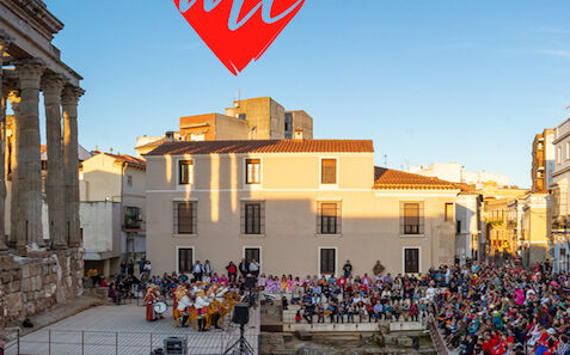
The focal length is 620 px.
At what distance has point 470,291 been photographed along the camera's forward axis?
84.2ft

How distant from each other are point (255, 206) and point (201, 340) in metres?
16.3

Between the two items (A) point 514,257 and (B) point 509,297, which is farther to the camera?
(A) point 514,257

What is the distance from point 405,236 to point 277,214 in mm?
6960

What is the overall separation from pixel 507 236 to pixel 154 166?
51.3m

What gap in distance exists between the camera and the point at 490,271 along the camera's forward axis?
31.6 metres

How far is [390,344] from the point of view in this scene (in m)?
23.7

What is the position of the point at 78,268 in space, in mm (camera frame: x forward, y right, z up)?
(25046, -8651, -3791)

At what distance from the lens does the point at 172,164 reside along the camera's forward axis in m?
34.3

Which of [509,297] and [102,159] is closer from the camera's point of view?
[509,297]

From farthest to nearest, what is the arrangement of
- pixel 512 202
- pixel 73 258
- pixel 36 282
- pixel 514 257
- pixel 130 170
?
pixel 512 202 > pixel 514 257 > pixel 130 170 > pixel 73 258 > pixel 36 282

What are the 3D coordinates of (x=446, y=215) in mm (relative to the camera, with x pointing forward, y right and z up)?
(33709, 8604, -2089)

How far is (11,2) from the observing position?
20.7 meters

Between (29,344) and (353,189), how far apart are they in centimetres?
2101

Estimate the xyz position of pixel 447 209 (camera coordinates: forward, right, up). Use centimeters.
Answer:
(3380, 868, -177)

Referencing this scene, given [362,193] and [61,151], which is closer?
[61,151]

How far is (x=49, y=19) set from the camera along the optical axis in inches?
915

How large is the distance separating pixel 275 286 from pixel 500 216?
176 ft

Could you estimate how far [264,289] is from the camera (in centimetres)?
2998

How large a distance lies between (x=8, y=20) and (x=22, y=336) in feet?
33.9

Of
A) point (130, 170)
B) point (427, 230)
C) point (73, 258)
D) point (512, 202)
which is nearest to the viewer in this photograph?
point (73, 258)

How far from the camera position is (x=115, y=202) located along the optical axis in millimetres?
36936

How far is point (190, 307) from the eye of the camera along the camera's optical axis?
1996 cm
